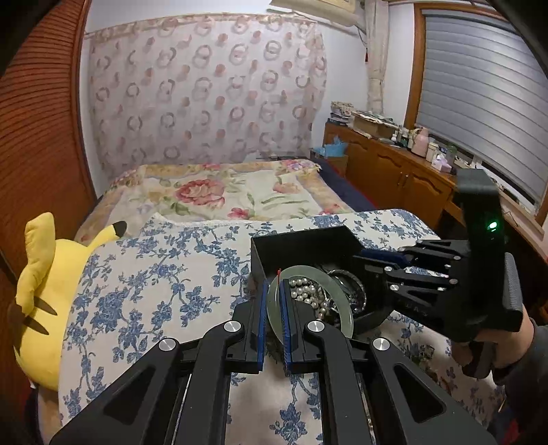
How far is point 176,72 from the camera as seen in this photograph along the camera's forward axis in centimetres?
127.7

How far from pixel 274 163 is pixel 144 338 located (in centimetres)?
133.6

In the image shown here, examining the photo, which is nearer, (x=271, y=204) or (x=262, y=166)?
(x=271, y=204)

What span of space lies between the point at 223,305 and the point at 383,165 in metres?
1.655

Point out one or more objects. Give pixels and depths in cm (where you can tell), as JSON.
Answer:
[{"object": "yellow plush toy", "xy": [41, 294]}, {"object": "pale green jade bangle", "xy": [337, 301]}, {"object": "floral cover", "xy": [223, 195], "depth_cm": 99.7}, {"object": "black open box", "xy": [301, 245], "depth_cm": 26.0}, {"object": "pearl necklace", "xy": [308, 294]}]

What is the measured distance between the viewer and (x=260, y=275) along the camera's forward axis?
207 mm

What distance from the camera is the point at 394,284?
0.147 m

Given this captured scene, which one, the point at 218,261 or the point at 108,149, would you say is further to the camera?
the point at 108,149

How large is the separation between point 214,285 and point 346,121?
2112 millimetres

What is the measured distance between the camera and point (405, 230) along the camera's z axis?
1.252ft

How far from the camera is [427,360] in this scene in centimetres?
16.7

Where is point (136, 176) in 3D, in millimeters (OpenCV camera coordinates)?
(-800, -331, 1004)

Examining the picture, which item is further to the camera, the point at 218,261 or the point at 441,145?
the point at 441,145

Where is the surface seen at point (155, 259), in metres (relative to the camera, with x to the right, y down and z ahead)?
(-0.170, 0.038, 0.267)

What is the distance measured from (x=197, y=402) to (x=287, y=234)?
0.214m

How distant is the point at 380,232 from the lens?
36.6 cm

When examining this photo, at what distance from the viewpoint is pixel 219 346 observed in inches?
2.52

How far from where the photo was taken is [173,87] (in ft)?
4.454
